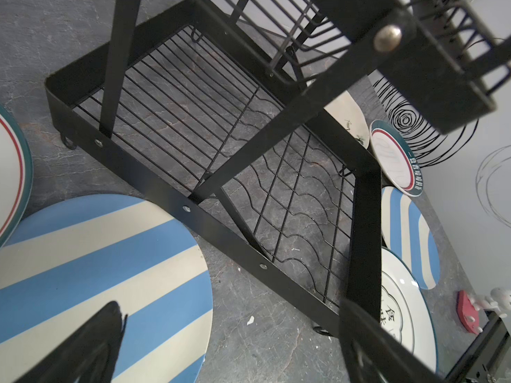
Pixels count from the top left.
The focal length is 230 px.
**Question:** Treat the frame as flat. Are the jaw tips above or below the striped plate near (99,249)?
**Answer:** In the frame, the jaw tips are below the striped plate near (99,249).

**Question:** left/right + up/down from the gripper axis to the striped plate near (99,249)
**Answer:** The gripper should go 12.6 cm left and 7.1 cm down.

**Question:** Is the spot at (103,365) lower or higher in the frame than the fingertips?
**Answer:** In the frame, the spot at (103,365) appears lower than the fingertips.

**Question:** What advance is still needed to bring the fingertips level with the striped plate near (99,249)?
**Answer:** It's 11.3 cm.

